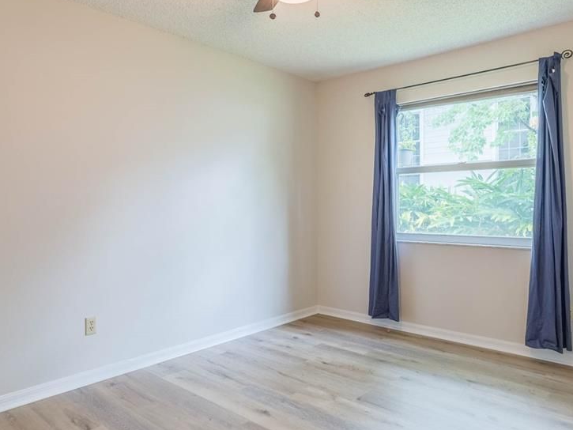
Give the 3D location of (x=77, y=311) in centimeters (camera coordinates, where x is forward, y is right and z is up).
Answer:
(279, -135, -62)

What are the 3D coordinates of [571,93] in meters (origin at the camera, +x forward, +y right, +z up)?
(3.05, 2.03, 0.87)

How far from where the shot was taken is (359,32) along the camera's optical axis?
3225 mm

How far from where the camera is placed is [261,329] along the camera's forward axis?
13.1ft

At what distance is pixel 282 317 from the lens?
4260 millimetres

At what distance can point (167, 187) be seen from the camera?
3261mm

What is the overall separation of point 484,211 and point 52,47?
3.37m

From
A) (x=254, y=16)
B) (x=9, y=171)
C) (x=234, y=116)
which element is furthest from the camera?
(x=234, y=116)

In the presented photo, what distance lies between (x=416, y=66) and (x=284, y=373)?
2836 mm

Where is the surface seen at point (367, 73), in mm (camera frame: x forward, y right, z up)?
(4200, 789, 1390)

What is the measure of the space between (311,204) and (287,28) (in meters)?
1.94

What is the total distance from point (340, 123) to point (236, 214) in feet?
4.92

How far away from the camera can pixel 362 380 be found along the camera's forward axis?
2.83m

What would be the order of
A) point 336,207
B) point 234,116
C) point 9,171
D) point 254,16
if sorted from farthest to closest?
point 336,207
point 234,116
point 254,16
point 9,171

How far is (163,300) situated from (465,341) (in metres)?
2.46

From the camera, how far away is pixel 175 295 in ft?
10.9

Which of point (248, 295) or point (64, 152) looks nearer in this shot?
point (64, 152)

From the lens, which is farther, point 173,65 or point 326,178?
point 326,178

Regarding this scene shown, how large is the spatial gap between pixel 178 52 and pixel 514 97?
104 inches

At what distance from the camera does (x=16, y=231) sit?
2.53 metres

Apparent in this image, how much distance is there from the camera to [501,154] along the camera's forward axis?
3.43m

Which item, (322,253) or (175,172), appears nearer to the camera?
(175,172)

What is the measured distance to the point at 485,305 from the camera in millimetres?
3496
